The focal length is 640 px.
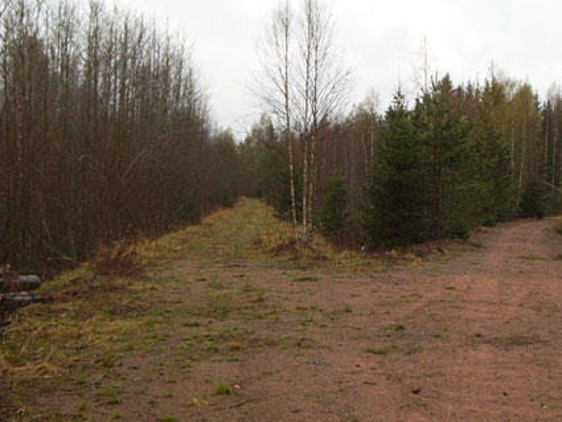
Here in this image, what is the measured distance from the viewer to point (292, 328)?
9.65 m

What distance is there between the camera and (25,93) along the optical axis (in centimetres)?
2254

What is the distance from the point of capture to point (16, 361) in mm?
7485

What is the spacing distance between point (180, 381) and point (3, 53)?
63.6 ft

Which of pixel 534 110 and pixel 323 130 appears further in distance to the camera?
pixel 534 110

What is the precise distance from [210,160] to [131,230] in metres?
24.3

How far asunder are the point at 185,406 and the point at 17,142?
1708 centimetres

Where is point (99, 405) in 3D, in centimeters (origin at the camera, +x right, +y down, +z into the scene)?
(-160, 174, 628)

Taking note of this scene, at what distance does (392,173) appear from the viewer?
21.8m

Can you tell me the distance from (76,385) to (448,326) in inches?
206

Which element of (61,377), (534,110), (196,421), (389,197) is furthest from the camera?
(534,110)

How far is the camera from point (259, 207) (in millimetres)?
66024

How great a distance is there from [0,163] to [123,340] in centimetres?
1294

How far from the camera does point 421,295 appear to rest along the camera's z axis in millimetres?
12649

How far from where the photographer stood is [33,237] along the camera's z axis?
69.0ft

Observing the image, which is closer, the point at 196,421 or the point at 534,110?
the point at 196,421

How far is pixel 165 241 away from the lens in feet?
86.5

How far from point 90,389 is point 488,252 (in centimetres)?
1879

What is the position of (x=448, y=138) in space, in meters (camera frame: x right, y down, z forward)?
(6.37, -2.75, 23.53)

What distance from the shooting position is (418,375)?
6910 mm

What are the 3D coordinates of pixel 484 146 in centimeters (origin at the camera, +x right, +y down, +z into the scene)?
(1389, -439, 4202)

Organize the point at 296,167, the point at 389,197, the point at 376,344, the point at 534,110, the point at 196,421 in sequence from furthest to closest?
1. the point at 534,110
2. the point at 296,167
3. the point at 389,197
4. the point at 376,344
5. the point at 196,421
